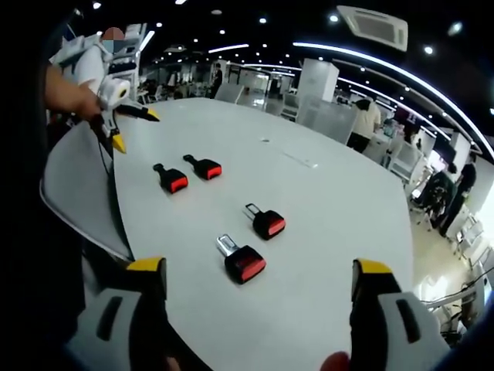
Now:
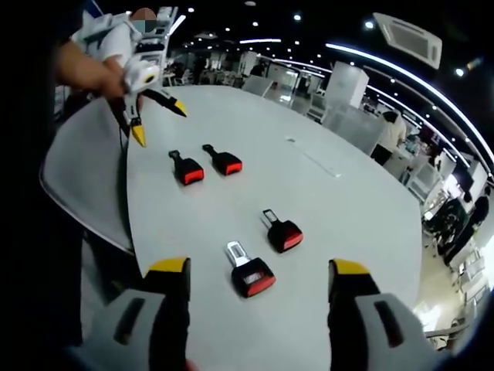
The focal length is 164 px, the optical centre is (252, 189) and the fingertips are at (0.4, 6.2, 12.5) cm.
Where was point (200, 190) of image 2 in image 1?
[186, 196]
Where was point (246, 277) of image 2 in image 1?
[239, 264]
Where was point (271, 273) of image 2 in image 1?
[261, 258]
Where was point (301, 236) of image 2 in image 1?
[283, 222]
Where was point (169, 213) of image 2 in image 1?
[160, 219]
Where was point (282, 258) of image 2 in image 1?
[269, 244]
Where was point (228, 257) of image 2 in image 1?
[218, 249]
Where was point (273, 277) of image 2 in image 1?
[264, 262]
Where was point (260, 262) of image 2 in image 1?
[249, 249]
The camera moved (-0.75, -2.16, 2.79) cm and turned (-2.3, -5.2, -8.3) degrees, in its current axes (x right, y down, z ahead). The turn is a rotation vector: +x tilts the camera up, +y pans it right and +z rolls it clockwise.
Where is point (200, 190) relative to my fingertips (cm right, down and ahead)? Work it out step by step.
In image 1: (186, 196)
Lens distortion: small
With the camera's turn undone = (186, 196) rotated by (2.3, 5.2, 8.3) degrees = (203, 181)
Parallax in y = 181 - 190 = -9 px, too small to triangulate
Estimated depth ≈ 32.5 cm
Right of the camera ≈ -10.7 cm
Down from the camera ≈ 0.3 cm
From the fingertips = (right, down, depth) - fingertips = (-10.7, 0.3, 32.5) - (0.4, 6.2, 12.5) = (-11.1, -5.9, 20.0) cm
Would the fingertips close on that exact spot? no
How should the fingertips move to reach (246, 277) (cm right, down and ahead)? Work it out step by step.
In image 1: (239, 264)
Lens distortion: too large to triangulate
Estimated depth ≈ 19.0 cm
Right of the camera ≈ -0.8 cm
Down from the camera ≈ 11.5 cm
From the fingertips = (right, down, depth) - fingertips = (-0.8, 11.5, 19.0) - (0.4, 6.2, 12.5) = (-1.2, 5.3, 6.5) cm
Would the fingertips close on that exact spot? no
